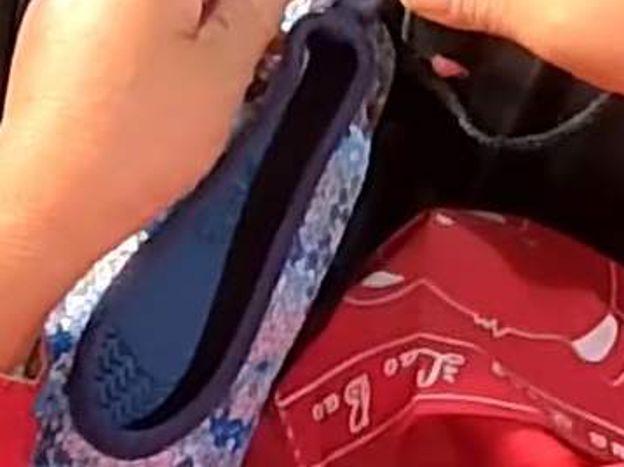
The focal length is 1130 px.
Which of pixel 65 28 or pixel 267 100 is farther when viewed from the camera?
pixel 267 100

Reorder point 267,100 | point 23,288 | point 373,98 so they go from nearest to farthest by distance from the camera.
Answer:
point 23,288 → point 267,100 → point 373,98

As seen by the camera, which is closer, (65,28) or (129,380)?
(65,28)

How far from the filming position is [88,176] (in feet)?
1.074

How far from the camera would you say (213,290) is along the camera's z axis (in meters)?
0.429

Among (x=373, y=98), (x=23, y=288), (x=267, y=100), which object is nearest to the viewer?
(x=23, y=288)

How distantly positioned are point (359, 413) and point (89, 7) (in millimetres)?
165

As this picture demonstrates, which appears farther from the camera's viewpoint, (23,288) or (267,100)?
(267,100)

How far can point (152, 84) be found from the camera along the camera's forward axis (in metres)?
0.332

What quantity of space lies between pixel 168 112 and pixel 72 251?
0.050m

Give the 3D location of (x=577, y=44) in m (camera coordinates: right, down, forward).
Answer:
(0.076, -0.054, 0.327)

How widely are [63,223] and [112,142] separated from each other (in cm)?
2.8

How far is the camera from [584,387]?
422mm

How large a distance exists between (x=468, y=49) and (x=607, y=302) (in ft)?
0.394

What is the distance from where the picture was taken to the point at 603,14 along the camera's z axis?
322 millimetres

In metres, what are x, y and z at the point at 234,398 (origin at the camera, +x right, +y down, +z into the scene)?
(-0.027, 0.058, 0.398)

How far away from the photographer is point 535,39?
338 mm

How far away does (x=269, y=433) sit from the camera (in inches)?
16.33

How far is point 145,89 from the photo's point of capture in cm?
33.1

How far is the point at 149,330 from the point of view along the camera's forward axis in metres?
0.421

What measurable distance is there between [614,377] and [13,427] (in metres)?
0.222

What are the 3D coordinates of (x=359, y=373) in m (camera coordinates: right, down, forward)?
(0.017, 0.049, 0.396)
